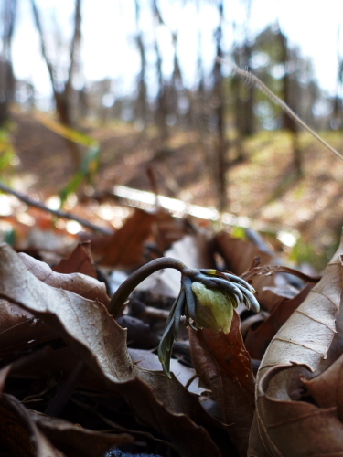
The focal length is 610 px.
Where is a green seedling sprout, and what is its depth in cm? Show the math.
Pixel: (192, 301)
Edges: (110, 302), (254, 297)
Span in pixels = sqrt((254 - 110)^2 + (302 - 297)^2) = 144 px
Actual span ≈ 2.6 cm
Depth = focal length * actual span / span in pixels = 610 * 2.6 / 144 = 11.0 cm
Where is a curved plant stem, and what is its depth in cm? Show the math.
Pixel: (139, 279)
Edges: (108, 305), (172, 258)
Span in pixels = sqrt((172 - 108)^2 + (305 - 258)^2) = 79 px
Actual span ≈ 1.5 cm
Depth = focal length * actual span / span in pixels = 610 * 1.5 / 79 = 11.6 cm
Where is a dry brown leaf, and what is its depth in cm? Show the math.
Pixel: (67, 280)
Edges: (18, 255), (109, 298)
Span in pixels = sqrt((109 - 18)^2 + (298 - 255)^2) = 101 px
Actual span ≈ 2.1 cm
Depth = focal length * actual span / span in pixels = 610 * 2.1 / 101 = 12.7 cm
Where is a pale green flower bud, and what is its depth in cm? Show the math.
Pixel: (213, 308)
Edges: (196, 281), (228, 332)
Span in pixels = sqrt((228 - 196)^2 + (332 - 281)^2) = 60 px
Actual span ≈ 1.1 cm
Depth = focal length * actual span / span in pixels = 610 * 1.1 / 60 = 11.2 cm
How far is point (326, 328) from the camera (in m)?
0.119
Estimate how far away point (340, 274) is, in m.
0.130
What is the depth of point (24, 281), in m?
0.102
